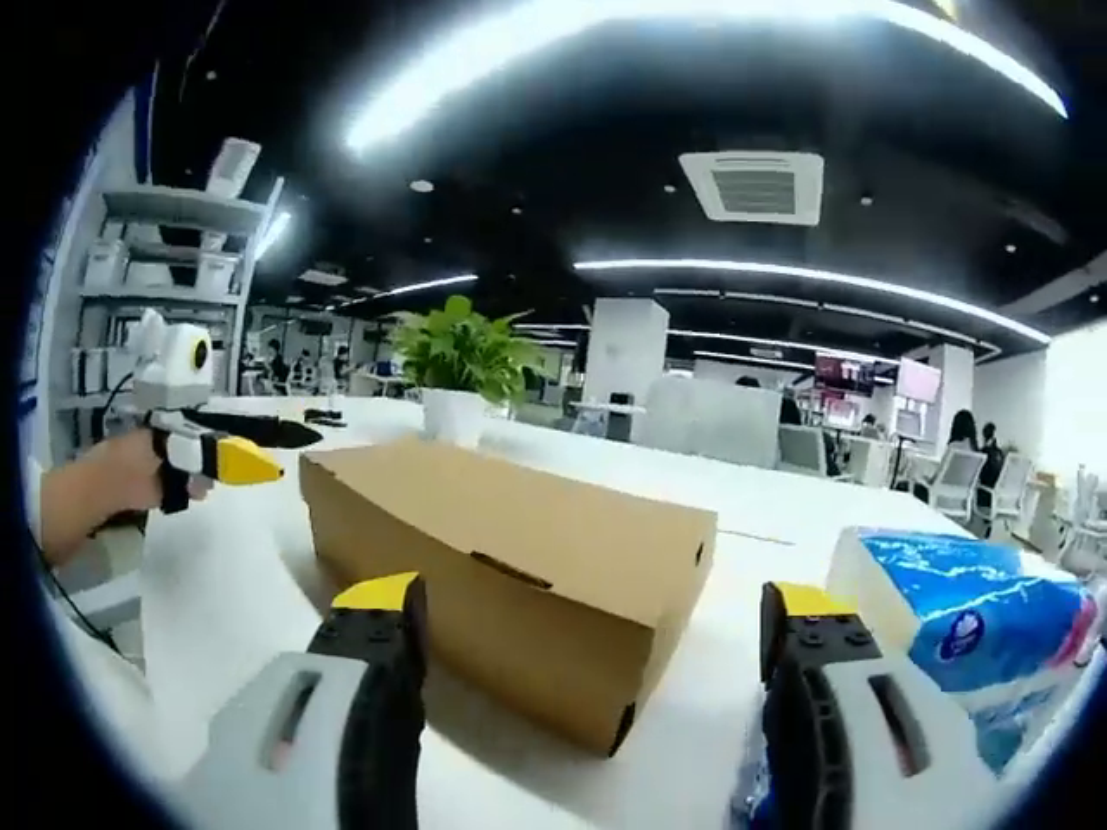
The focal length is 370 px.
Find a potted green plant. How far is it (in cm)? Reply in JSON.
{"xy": [467, 362], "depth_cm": 72.3}
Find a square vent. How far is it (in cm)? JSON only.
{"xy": [744, 185], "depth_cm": 198.6}
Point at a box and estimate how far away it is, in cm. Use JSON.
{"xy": [563, 583], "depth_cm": 12.5}
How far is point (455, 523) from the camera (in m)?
0.17
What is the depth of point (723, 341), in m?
5.26
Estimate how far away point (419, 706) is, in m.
0.07
